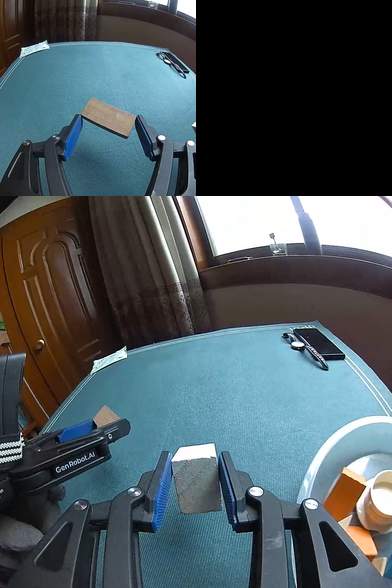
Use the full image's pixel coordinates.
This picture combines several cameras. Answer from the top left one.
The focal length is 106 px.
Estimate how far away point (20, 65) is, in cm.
28.2
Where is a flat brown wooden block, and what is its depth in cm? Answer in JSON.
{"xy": [109, 117], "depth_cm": 11.3}
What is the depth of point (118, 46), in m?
0.44
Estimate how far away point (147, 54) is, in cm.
41.6
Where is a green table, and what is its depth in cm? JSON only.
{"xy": [90, 74], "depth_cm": 27.5}
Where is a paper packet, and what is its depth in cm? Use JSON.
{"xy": [34, 51], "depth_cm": 35.7}
